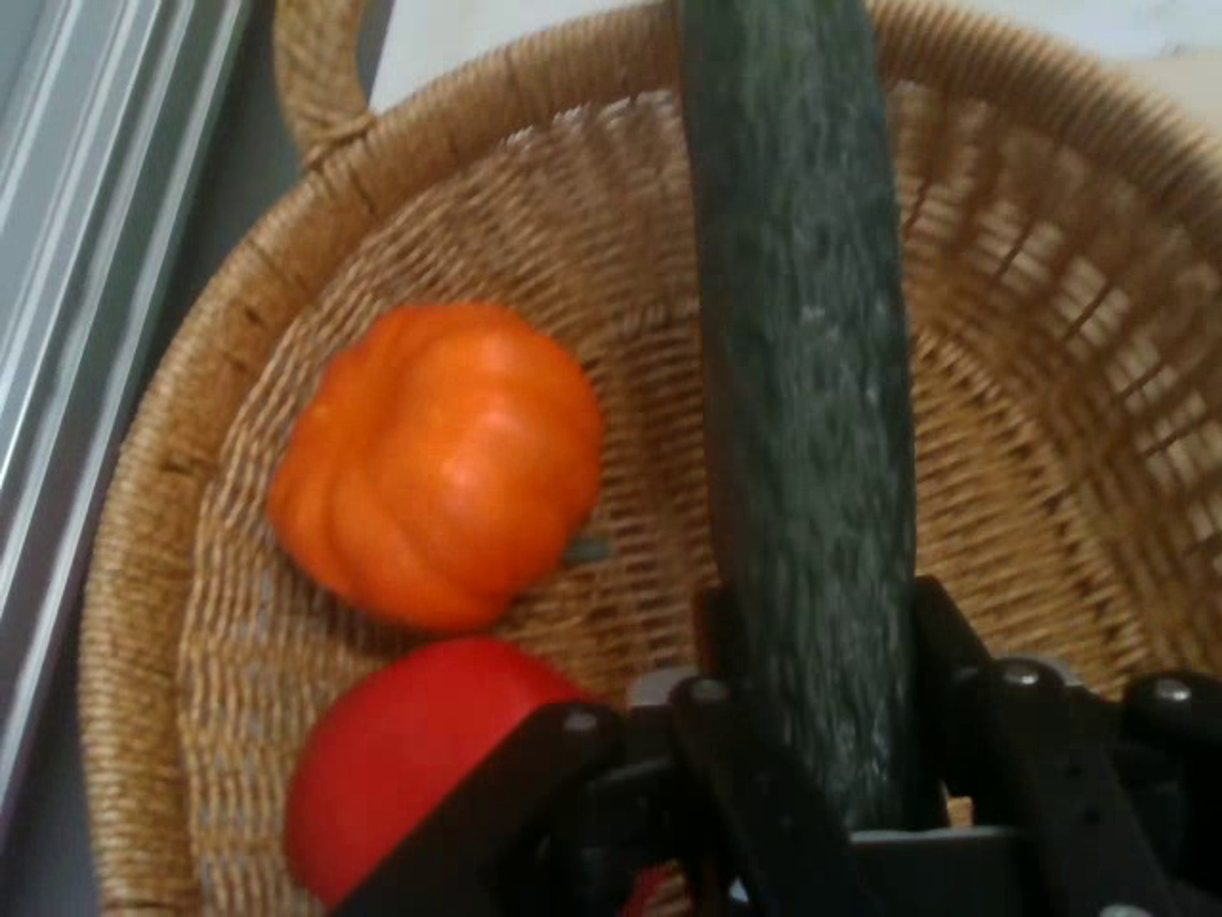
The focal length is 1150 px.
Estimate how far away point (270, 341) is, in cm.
27.4
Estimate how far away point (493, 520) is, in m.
0.24
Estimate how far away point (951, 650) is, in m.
0.15
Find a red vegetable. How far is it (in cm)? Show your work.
Position in the image: (411, 757)
Opposite edges: (287, 843), (519, 650)
Size in pixels = sqrt((519 - 287)**2 + (843 - 650)**2) = 302 px
Actual size ~ 5.9 cm
Distance from the camera = focal length * actual size / size in pixels = 1150 * 5.9 / 302 = 22.5 cm
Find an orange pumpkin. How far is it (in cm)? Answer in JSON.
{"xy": [436, 465], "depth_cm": 23.5}
